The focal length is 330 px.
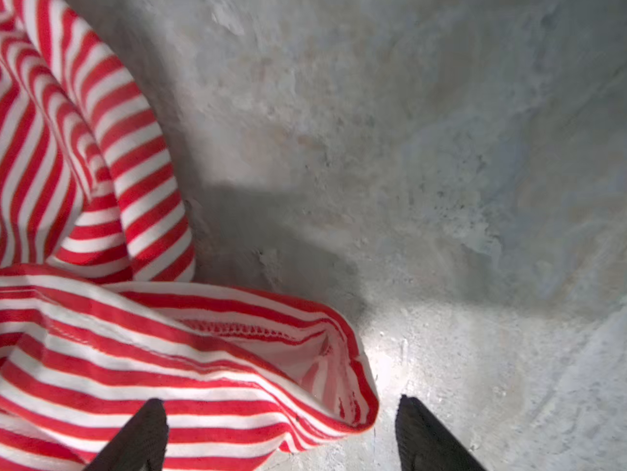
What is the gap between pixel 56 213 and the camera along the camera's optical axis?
138 millimetres

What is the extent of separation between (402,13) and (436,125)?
36 millimetres

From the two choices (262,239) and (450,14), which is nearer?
(450,14)

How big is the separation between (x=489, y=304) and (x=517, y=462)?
0.205ft

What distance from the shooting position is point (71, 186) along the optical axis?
136 millimetres

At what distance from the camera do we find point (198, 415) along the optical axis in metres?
0.111

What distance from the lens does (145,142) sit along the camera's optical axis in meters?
0.110

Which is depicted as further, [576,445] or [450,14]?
[576,445]

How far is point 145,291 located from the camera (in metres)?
0.108

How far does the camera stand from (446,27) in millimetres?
109

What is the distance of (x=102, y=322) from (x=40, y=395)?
3.4cm

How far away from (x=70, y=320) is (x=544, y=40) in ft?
0.578

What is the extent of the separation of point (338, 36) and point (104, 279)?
0.385 feet

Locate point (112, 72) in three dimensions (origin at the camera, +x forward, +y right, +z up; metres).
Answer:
(0.106, -0.070, 0.053)

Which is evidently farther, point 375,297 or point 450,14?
point 375,297

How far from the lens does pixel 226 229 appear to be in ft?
0.441

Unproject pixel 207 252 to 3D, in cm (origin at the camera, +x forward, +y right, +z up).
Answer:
(13.8, -4.6, -0.7)

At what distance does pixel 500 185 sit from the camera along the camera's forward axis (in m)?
0.117

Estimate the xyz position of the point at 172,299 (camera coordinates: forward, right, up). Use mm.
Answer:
(110, -49, -21)

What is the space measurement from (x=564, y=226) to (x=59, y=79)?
186 millimetres

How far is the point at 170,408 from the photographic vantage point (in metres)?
0.110
